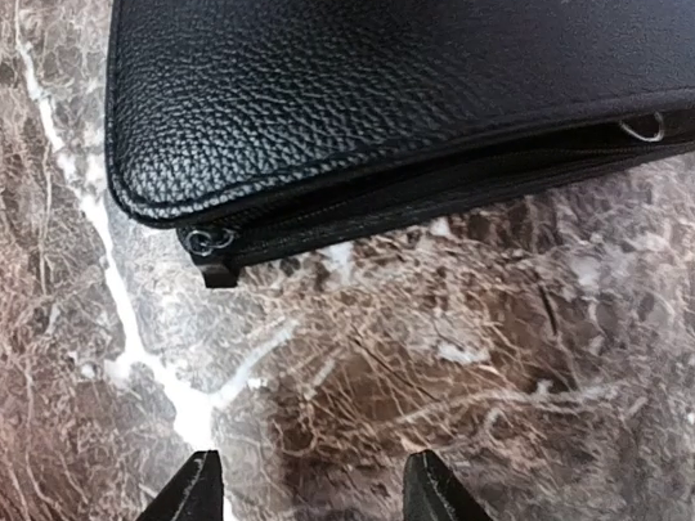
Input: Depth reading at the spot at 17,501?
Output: 4.7 inches.
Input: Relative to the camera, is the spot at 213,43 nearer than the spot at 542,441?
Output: Yes.
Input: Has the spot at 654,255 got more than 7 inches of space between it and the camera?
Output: No.
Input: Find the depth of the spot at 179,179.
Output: 3.3 inches.
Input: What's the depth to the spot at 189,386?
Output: 4.9 inches.
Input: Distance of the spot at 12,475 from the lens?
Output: 4.8 inches.
